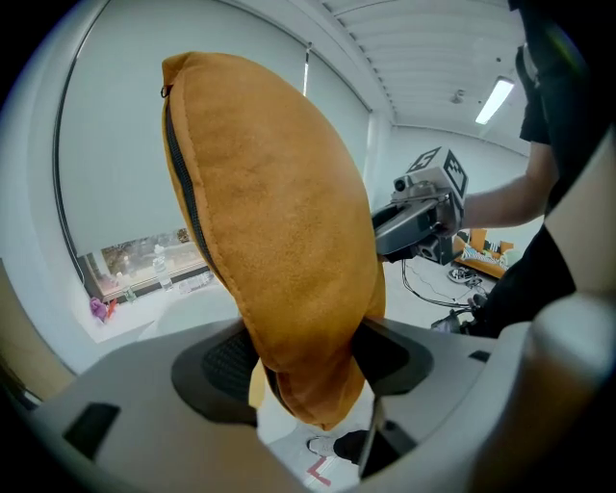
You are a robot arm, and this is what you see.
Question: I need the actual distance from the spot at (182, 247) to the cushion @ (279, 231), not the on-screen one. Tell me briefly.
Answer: Estimated: 53.9 inches.

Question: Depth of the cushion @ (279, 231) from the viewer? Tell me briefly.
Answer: Roughly 2.3 inches.

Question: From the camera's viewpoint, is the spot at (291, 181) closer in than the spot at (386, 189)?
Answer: yes

